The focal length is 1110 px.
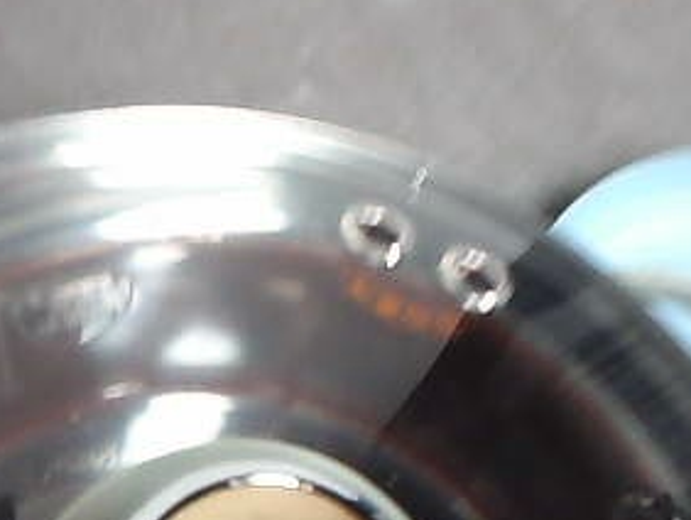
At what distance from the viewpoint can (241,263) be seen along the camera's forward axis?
25.2cm

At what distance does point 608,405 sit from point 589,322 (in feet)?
0.061

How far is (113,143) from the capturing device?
0.245m

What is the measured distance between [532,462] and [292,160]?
87mm

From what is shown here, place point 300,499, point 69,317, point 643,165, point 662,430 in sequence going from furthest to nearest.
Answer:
1. point 643,165
2. point 69,317
3. point 662,430
4. point 300,499

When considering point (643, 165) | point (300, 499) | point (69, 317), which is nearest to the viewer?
point (300, 499)

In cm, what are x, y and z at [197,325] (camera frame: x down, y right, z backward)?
(1.5, -3.5, -26.3)

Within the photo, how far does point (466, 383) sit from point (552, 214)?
0.192m

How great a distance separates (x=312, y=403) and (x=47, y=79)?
211 millimetres

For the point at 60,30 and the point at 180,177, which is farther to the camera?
the point at 60,30

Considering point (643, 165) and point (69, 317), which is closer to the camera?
point (69, 317)

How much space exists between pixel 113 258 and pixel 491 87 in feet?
0.812

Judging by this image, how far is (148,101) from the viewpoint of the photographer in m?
0.424

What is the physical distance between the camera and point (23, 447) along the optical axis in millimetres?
265

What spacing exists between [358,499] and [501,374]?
97 mm

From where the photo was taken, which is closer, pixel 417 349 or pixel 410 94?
pixel 417 349

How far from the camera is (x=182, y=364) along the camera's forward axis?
0.269 m

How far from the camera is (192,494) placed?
15.5 centimetres

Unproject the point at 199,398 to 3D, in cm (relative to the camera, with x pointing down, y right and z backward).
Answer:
(3.4, -3.6, -27.4)

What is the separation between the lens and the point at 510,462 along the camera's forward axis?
253 millimetres

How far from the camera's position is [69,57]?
429mm

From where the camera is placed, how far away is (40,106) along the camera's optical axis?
0.414m

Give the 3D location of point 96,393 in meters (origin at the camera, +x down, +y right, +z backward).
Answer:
(0.034, -0.064, -0.282)
